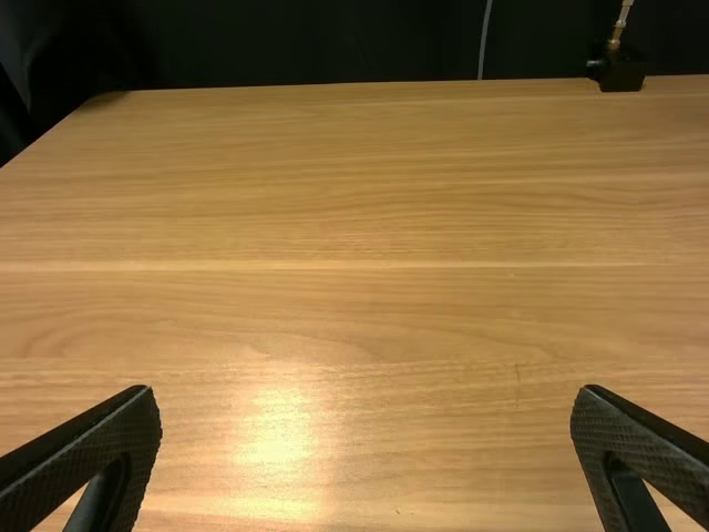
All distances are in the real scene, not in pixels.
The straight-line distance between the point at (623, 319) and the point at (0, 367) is 38.4 cm.
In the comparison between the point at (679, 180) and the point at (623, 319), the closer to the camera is the point at (623, 319).
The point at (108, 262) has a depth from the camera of 33.1 cm.
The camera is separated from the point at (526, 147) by 42.6 cm.
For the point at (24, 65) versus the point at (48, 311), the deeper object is the point at (24, 65).
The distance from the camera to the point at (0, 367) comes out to 26.3 cm.
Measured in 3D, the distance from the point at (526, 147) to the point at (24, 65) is 56.6 cm.
